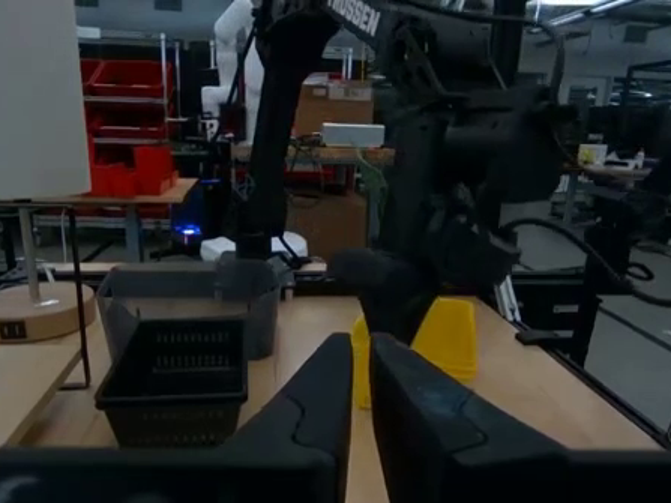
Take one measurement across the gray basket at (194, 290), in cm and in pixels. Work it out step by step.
True size ≈ 19.7 cm
Edge pixels: (99, 311), (277, 309)
Apparent size = √((277 − 99)² + (311 − 309)²) = 178 px
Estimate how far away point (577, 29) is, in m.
4.187
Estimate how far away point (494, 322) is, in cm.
68.3
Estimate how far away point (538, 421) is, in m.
0.451
